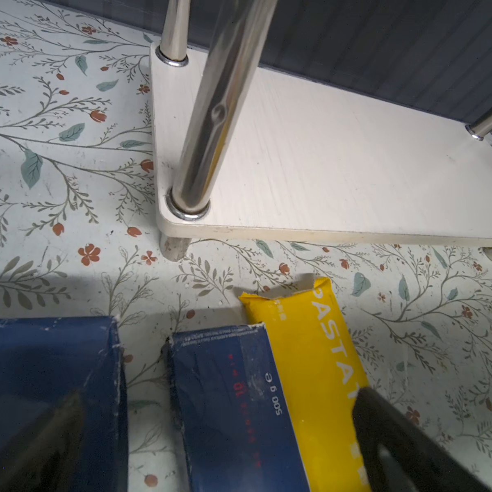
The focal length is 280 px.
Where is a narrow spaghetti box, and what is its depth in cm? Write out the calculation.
Location: (228, 395)
Edge pixels: (181, 425), (285, 402)
Size in the image = √((285 − 181)² + (425 − 402)²) = 107 px
Physical size ≈ 6.7 cm
Distance = focal length × physical size / size in the image = 280 × 6.7 / 107 = 17.5 cm
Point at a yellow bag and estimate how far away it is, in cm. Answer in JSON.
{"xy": [318, 363], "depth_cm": 20.9}
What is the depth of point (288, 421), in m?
0.173
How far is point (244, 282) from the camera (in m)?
0.251
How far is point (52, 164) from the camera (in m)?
0.244
